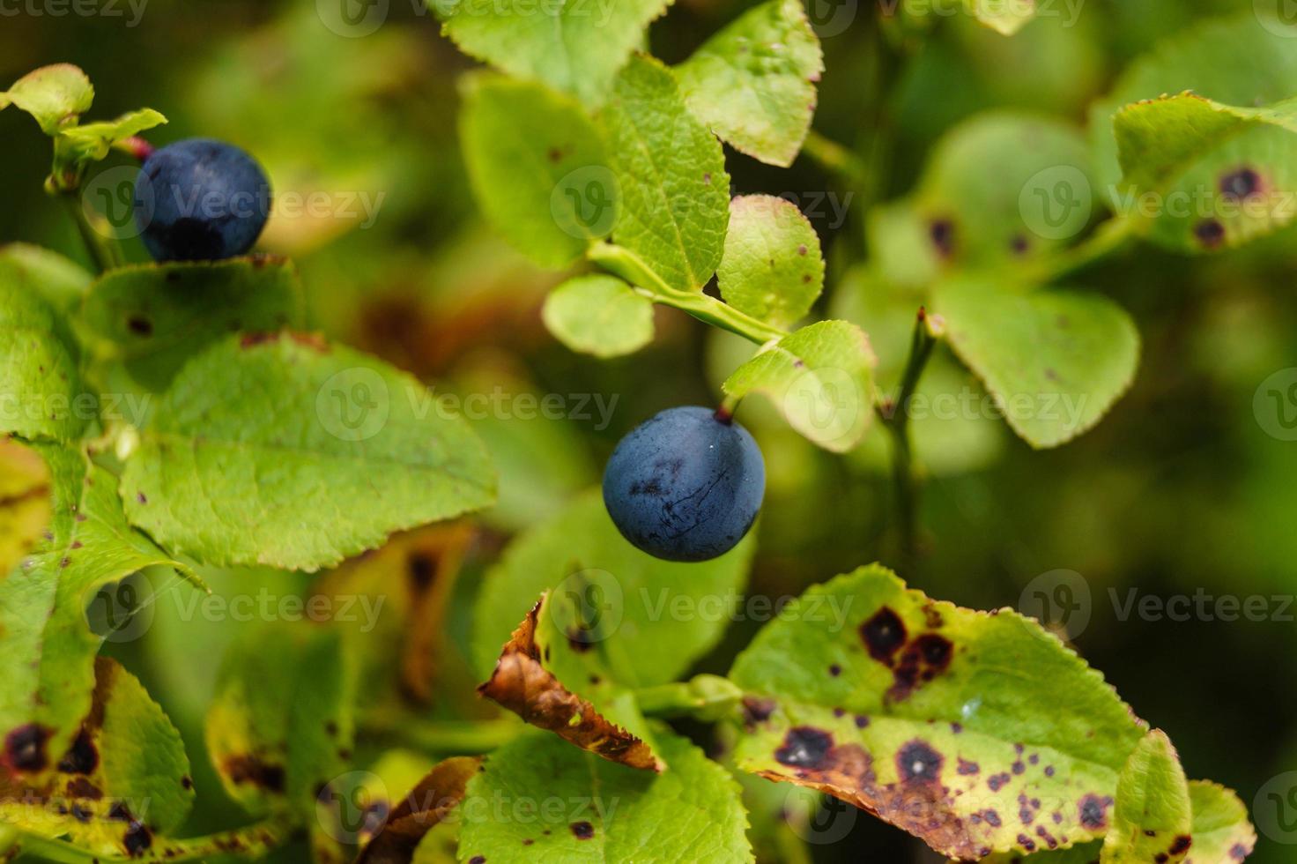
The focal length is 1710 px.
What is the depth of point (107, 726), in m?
0.090
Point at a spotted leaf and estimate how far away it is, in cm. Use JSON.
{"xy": [937, 718], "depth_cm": 8.8}
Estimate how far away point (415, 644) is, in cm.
10.6
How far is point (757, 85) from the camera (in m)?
0.090
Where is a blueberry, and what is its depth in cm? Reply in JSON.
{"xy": [685, 484], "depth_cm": 8.1}
